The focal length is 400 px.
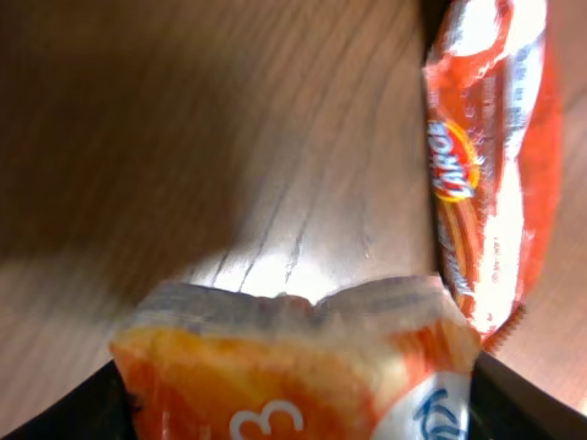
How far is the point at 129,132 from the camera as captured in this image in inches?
4.34

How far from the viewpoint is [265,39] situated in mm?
119

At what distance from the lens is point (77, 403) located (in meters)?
0.061

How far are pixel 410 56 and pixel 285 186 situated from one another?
0.065 meters

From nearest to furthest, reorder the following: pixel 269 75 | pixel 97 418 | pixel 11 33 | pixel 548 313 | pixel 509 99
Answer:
pixel 97 418 < pixel 11 33 < pixel 269 75 < pixel 509 99 < pixel 548 313

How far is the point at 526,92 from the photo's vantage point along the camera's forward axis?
144 millimetres

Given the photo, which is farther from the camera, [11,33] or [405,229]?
[405,229]

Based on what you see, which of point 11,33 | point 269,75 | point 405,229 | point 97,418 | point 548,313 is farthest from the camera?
point 548,313

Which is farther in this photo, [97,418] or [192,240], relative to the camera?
[192,240]

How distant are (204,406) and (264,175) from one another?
0.082m

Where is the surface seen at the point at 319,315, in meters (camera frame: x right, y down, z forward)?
(0.005, 0.017, 0.072)

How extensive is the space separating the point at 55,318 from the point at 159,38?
0.086 metres

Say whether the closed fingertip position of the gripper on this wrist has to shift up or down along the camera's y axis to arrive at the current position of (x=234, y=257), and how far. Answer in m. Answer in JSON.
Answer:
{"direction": "up", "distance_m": 0.022}

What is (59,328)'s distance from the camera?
0.117m

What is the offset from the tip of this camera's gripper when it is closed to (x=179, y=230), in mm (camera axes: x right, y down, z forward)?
(-34, -31, 30)

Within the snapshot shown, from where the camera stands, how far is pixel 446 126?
15.0 cm

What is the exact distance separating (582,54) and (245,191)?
0.562 ft

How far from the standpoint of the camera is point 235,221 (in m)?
0.132

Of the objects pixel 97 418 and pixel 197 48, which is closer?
pixel 97 418

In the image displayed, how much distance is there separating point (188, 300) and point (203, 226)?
2.17 inches

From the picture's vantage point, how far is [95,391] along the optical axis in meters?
0.065

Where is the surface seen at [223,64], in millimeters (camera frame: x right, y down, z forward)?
(-21, -46, 116)

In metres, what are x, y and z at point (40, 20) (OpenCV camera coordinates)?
(-0.061, -0.049, 0.094)

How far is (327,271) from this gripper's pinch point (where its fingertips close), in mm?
63

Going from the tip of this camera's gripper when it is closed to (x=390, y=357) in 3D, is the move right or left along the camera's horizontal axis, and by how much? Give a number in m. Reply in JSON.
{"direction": "right", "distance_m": 0.018}

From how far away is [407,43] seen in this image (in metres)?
0.141
